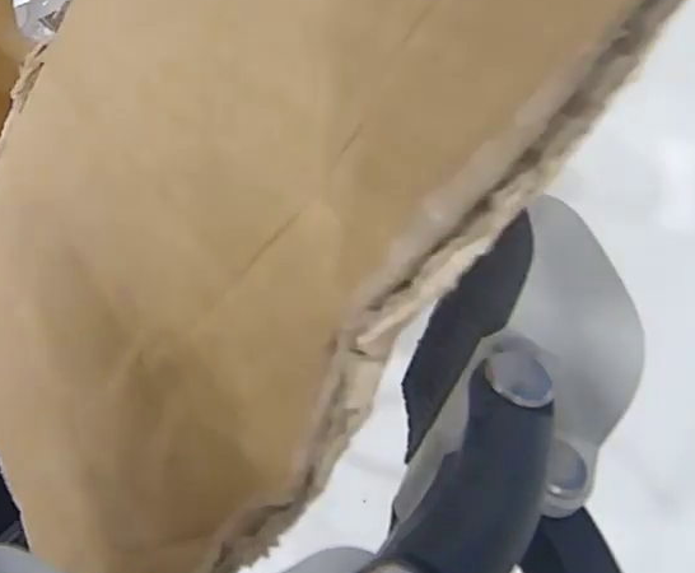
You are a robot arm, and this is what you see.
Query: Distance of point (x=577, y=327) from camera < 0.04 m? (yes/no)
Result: no
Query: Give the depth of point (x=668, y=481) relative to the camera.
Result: 0.256 m
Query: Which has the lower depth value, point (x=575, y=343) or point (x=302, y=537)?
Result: point (x=575, y=343)
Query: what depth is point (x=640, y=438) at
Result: 0.257 m
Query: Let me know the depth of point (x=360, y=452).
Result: 0.300 m
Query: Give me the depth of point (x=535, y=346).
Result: 0.091 m
